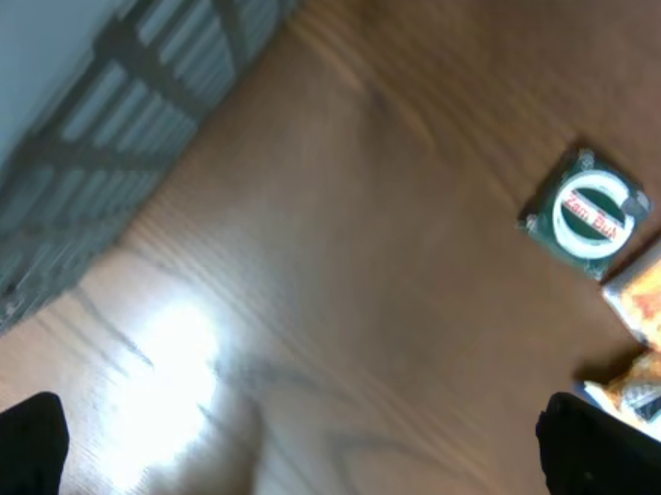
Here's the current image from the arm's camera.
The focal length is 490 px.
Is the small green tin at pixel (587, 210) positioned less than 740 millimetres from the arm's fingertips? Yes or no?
Yes
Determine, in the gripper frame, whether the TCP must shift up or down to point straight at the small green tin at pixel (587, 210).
Down
